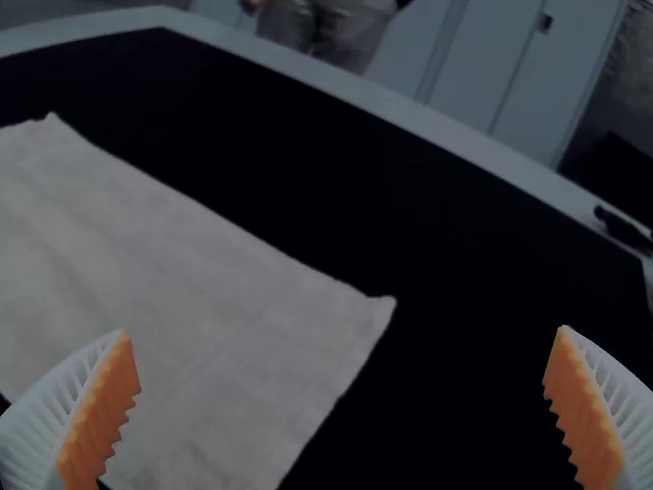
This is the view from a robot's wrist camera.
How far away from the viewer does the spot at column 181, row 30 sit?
The camera is 1065 mm from the spot at column 181, row 30.

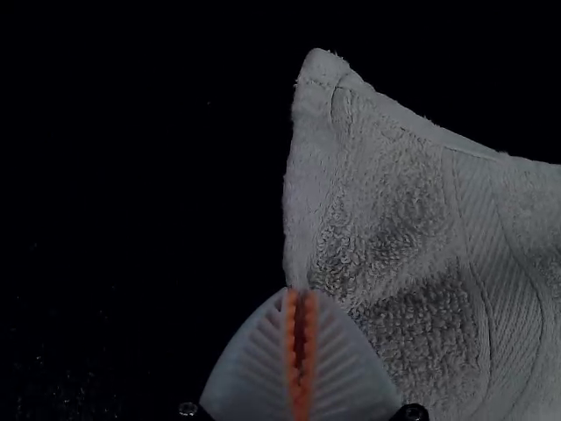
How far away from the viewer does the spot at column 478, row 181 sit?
The camera is 170 mm from the spot at column 478, row 181.

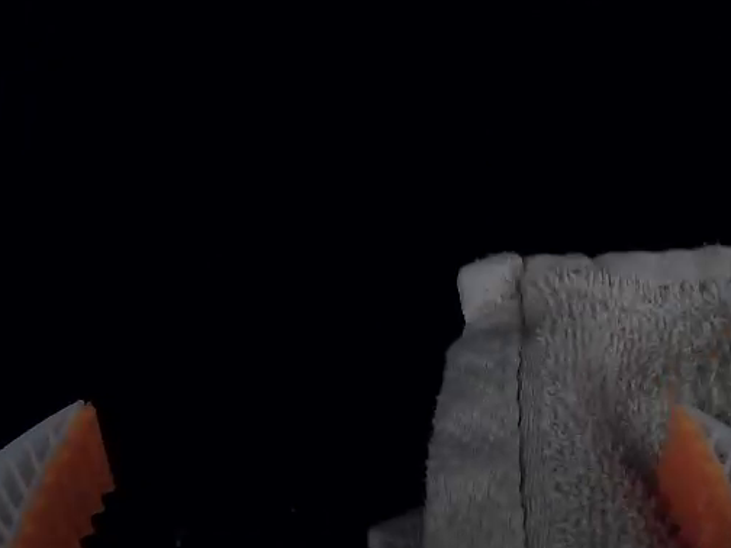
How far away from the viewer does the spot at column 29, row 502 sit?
The camera is 99 mm from the spot at column 29, row 502.

